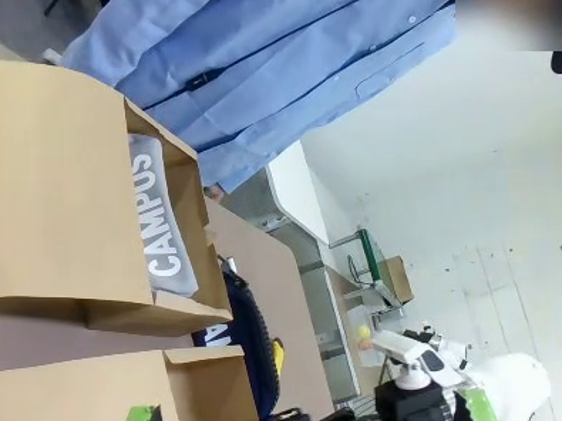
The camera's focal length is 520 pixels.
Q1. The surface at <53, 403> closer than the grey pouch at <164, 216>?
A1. yes

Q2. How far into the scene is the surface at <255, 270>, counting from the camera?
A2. 101.3 centimeters

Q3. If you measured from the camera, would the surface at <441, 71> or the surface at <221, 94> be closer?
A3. the surface at <221, 94>

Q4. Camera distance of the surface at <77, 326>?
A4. 47.2 centimeters

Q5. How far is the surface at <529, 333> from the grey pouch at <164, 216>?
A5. 329.6 centimeters

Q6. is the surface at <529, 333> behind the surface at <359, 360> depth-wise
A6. yes

